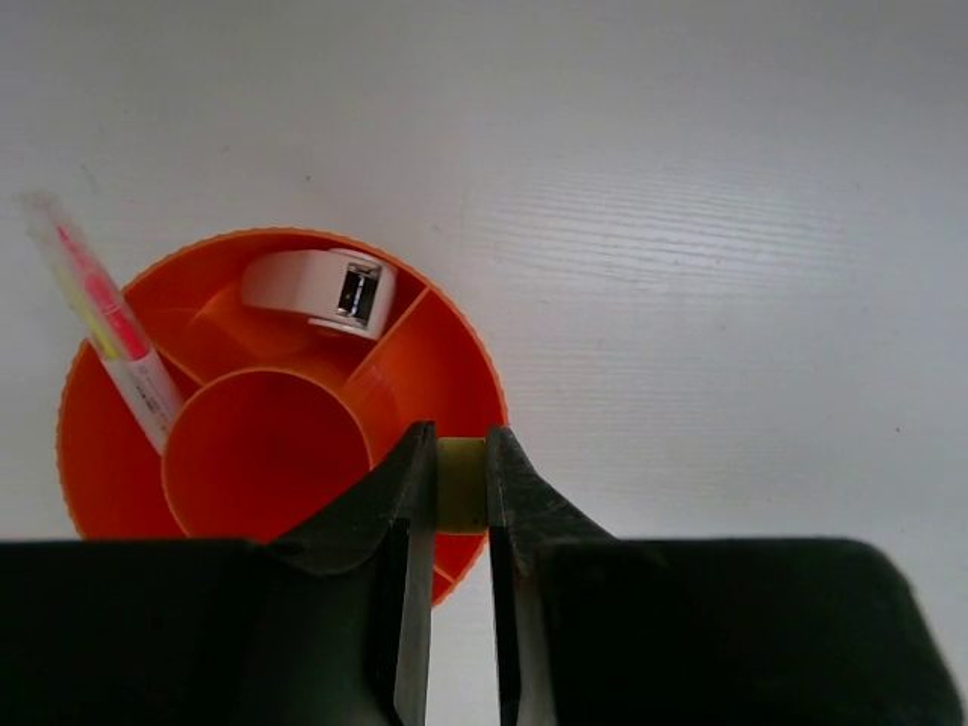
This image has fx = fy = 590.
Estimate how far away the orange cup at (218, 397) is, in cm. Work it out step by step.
Real size ≈ 14.0 cm
Endpoints: (61, 475), (438, 291)
Size in pixels = √((438 − 61)² + (475 − 291)²) = 420 px
Depth = focal length × real size ÷ size in pixels = 590 × 14.0 ÷ 420 = 19.7 cm
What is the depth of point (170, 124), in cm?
27.2
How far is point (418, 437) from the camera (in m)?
0.130
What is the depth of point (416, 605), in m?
0.099
